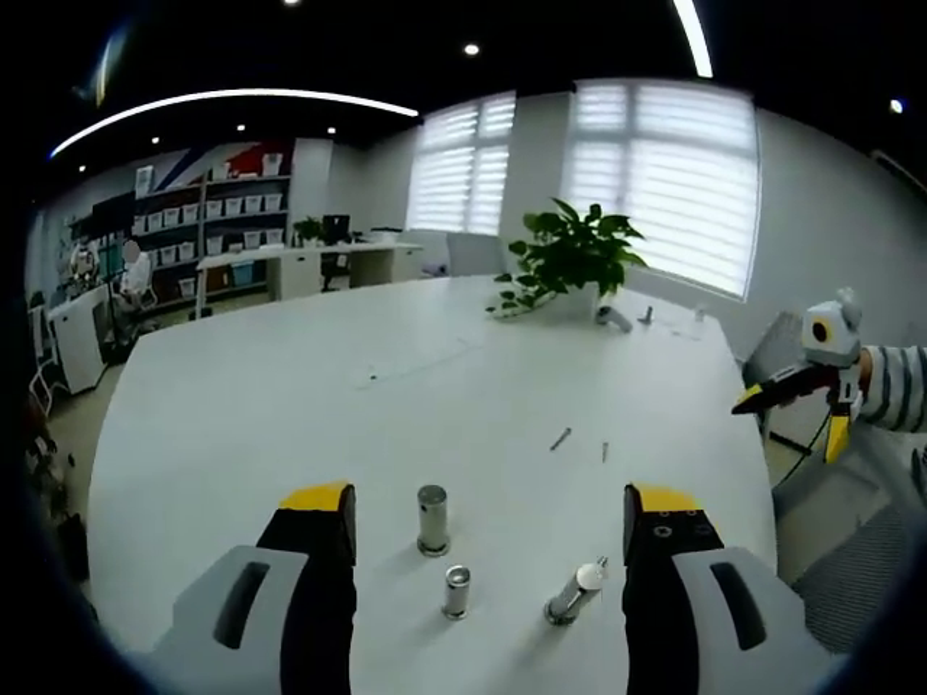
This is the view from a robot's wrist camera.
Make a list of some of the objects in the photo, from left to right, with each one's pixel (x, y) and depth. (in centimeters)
1. white storage bin: [273, 201], 334.6 cm
2. white desk: [293, 272], 219.4 cm
3. metal cylinder: [432, 500], 17.8 cm
4. metal cylinder: [456, 578], 13.0 cm
5. white window blind: [459, 167], 312.7 cm
6. metal cylinder: [587, 581], 12.8 cm
7. green potted plant: [588, 255], 80.3 cm
8. white window blind: [680, 161], 167.8 cm

